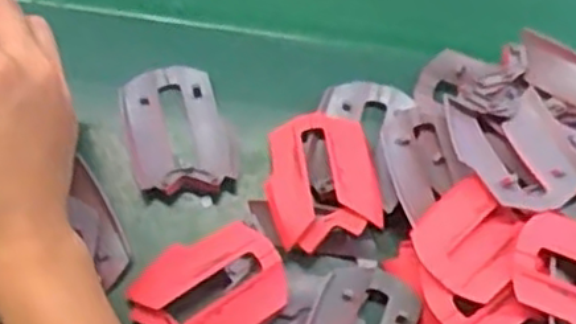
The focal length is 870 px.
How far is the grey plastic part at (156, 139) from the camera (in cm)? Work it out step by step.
Edges: (173, 65), (173, 200)
Real size ≈ 7.9 cm
Size in pixels = 200 − 65 = 135 px
Distance from the camera = focal length × real size / size in pixels = 870 × 7.9 / 135 = 50.9 cm
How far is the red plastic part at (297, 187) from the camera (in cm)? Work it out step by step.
Edges: (316, 110), (315, 251)
Real size ≈ 8.0 cm
Size in pixels = √((316 − 315)² + (251 − 110)²) = 141 px
Distance from the camera = focal length × real size / size in pixels = 870 × 8.0 / 141 = 49.4 cm
